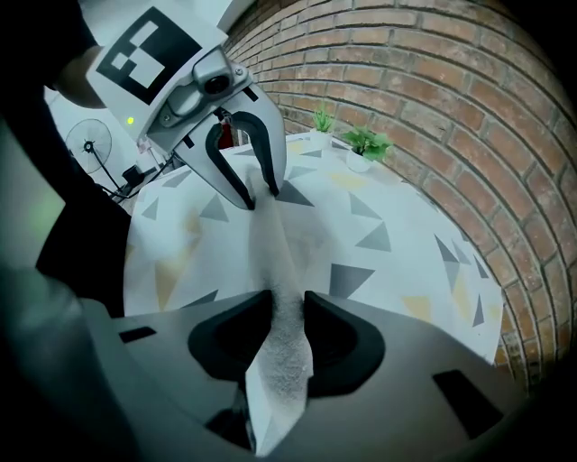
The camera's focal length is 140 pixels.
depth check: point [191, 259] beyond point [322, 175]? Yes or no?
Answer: no
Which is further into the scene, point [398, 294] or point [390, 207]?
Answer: point [390, 207]
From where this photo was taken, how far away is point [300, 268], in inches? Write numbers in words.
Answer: six inches
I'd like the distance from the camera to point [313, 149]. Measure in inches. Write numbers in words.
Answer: fourteen inches
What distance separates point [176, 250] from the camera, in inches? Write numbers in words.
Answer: six inches
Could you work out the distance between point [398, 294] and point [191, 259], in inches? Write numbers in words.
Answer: eleven inches
